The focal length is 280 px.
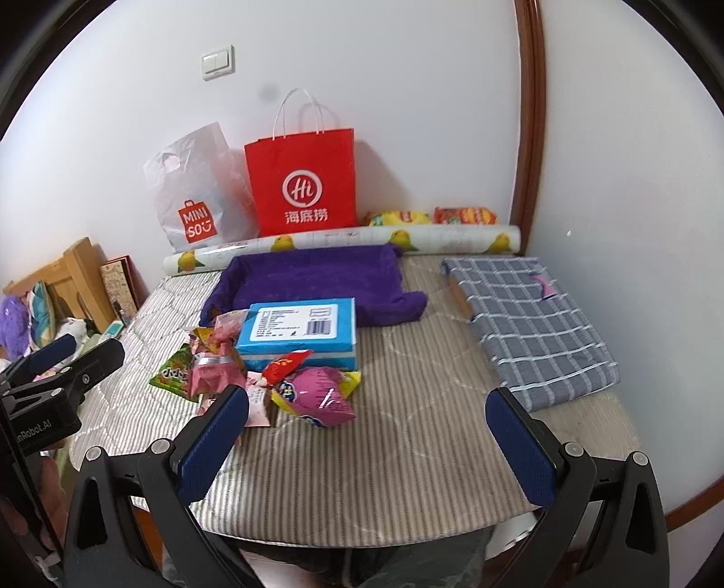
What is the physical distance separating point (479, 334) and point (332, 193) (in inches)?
15.96

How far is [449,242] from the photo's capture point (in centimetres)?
58.6

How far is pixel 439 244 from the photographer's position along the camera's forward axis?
1.926 feet

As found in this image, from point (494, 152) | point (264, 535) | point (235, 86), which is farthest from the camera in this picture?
point (494, 152)

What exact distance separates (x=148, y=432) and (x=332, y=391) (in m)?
0.283

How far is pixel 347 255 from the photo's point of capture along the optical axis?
57.3cm

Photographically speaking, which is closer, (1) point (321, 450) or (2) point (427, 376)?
(1) point (321, 450)

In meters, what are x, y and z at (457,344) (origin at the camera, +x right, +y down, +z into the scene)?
(0.135, 0.055, 0.403)

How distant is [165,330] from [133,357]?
87mm

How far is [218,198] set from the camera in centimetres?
50.7

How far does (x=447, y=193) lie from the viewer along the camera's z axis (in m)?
0.690

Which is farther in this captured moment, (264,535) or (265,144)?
(265,144)

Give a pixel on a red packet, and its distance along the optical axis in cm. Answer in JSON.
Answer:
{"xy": [284, 364], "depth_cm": 29.3}

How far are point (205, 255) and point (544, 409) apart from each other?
0.705m

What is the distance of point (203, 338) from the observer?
34.7cm

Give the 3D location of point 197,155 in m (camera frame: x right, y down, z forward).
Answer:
(-0.349, -0.311, 0.427)

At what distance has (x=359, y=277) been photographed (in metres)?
0.538

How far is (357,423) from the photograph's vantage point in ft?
1.008
